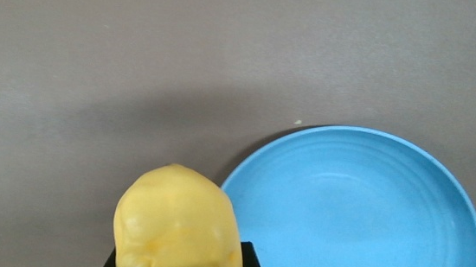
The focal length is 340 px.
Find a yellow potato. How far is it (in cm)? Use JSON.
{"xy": [176, 238], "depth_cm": 12.4}
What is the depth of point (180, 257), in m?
0.122
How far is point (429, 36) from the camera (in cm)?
23.8
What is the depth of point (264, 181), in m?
0.262
